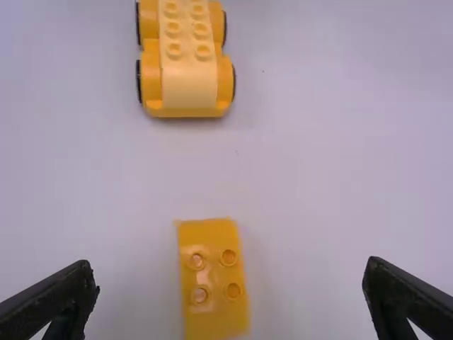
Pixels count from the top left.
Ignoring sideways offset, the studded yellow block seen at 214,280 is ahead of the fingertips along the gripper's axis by 27mm.
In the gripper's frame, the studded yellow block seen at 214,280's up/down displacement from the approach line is 31mm down.
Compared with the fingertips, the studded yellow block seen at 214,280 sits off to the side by 7mm left.
